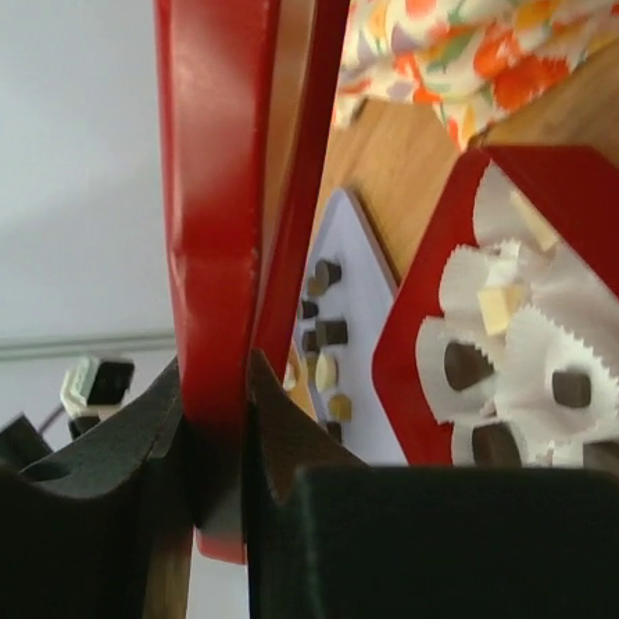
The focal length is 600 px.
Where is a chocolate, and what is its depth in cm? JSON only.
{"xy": [467, 365], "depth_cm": 36.1}
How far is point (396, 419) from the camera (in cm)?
38.0
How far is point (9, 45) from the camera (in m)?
0.549
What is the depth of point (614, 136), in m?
0.274
